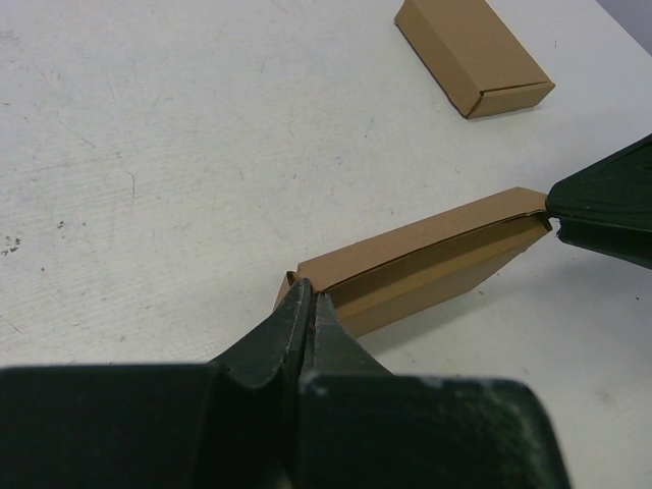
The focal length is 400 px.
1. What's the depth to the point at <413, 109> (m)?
Around 0.329 m.
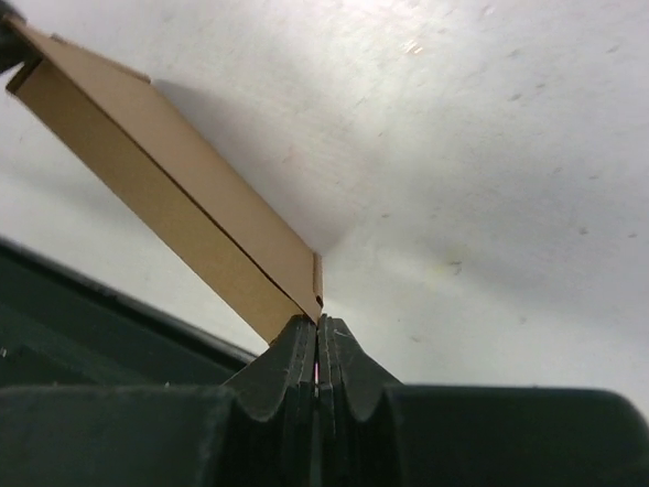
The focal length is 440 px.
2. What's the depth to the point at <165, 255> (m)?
Around 0.262 m.
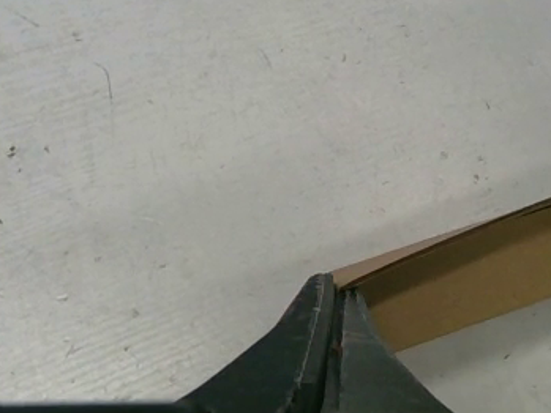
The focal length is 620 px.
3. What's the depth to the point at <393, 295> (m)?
Around 0.158 m.
